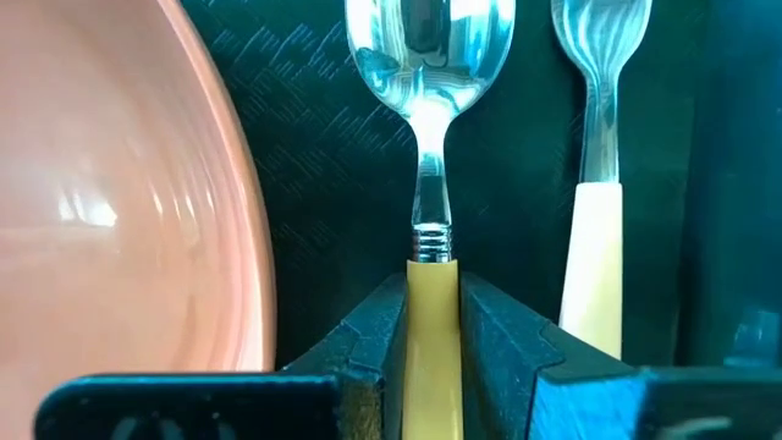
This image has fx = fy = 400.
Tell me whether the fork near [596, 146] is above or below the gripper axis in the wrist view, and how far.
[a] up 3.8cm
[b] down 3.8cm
a
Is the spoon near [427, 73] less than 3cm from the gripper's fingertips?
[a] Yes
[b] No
b
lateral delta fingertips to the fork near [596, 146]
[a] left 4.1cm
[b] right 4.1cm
b
